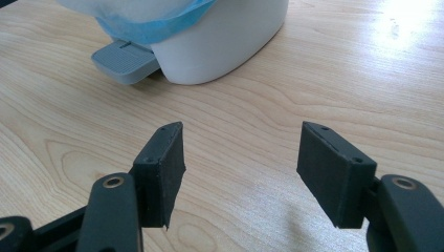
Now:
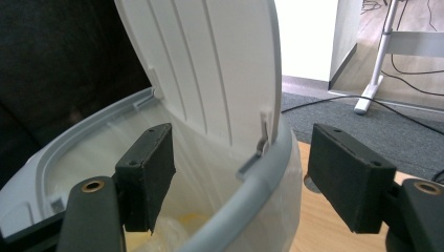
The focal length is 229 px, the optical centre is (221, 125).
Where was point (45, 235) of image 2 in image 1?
on the gripper
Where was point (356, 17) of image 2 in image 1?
out of view
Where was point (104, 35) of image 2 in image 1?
out of view
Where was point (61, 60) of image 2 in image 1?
out of view
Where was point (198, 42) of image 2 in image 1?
out of view
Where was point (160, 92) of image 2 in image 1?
out of view
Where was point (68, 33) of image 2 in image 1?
out of view
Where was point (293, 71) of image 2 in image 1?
out of view
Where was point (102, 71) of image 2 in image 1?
out of view
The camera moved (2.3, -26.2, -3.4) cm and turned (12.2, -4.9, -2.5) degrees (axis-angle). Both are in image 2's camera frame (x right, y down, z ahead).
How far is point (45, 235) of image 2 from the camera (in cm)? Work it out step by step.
Same point in image 1: it moves with the camera, so can't triangulate
Depth by eye: about 6.1 cm
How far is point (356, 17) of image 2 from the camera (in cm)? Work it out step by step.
Same point in image 1: out of view, so can't triangulate
Depth by eye: about 178.0 cm
